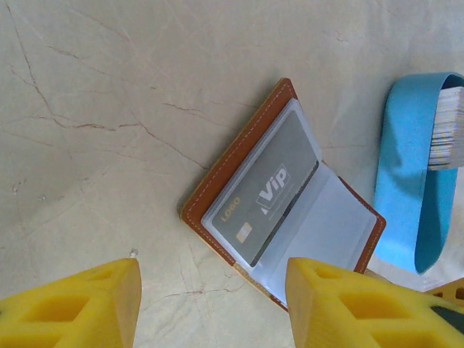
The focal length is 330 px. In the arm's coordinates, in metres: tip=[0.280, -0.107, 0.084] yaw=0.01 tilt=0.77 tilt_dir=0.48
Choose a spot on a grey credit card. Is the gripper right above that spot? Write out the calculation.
Grey credit card: at (250, 213)
Going straight down, the gripper lands at: (111, 217)
Gap right in the image ≈ 0.080 m
Gap up in the image ≈ -0.013 m
Image right, in the arm's axes = (cos(yaw), sin(yaw)) = (cos(0.01), sin(0.01)) = (1.000, 0.010)
Image up, in the arm's axes = (-sin(yaw), cos(yaw)) = (-0.010, 1.000)
Move = gap right * image right + gap up * image up = 0.080 * (1.000, 0.010) + (-0.013) * (-0.010, 1.000) = (0.080, -0.012) m
New position = tip + move = (0.280, -0.107) + (0.080, -0.012) = (0.360, -0.119) m
Length of the move = sqrt(0.080^2 + (-0.012)^2) = 0.081 m
Lined up (within 0.02 m)? 0.081 >= 0.02, so no
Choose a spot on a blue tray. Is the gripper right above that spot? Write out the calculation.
Blue tray: at (414, 197)
Going straight down, the gripper lands at: (111, 217)
Gap right in the image ≈ 0.252 m
Gap up in the image ≈ -0.029 m, ignoring height (the point only appears above the landing spot because of the viewpoint)
Image right, in the arm's axes = (cos(yaw), sin(yaw)) = (cos(0.01), sin(0.01)) = (1.000, 0.010)
Image up, in the arm's axes = (-sin(yaw), cos(yaw)) = (-0.010, 1.000)
Move = gap right * image right + gap up * image up = 0.252 * (1.000, 0.010) + (-0.029) * (-0.010, 1.000) = (0.252, -0.026) m
New position = tip + move = (0.280, -0.107) + (0.252, -0.026) = (0.532, -0.133) m
Length of the move = sqrt(0.252^2 + (-0.026)^2) = 0.253 m
Lined up (within 0.02 m)? 0.253 >= 0.02, so no
